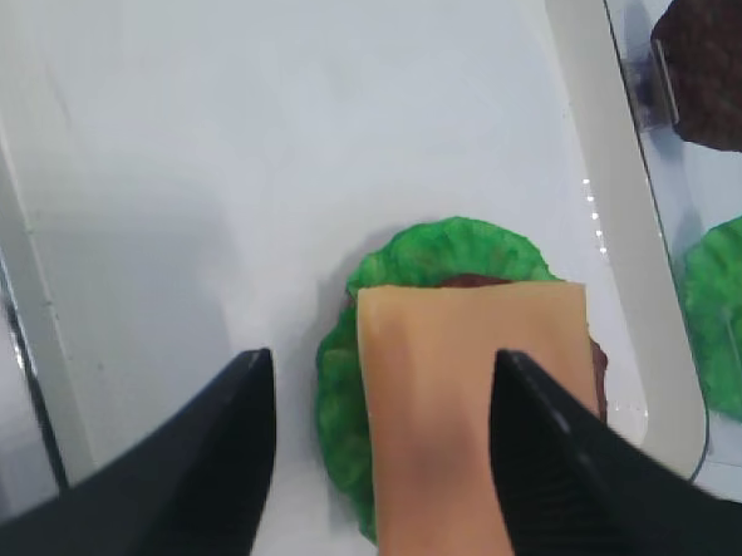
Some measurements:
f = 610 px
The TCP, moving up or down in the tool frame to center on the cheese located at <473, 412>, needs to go 2 inches down.
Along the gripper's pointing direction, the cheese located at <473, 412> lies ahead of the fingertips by 2 inches.
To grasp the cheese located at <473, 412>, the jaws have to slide right.
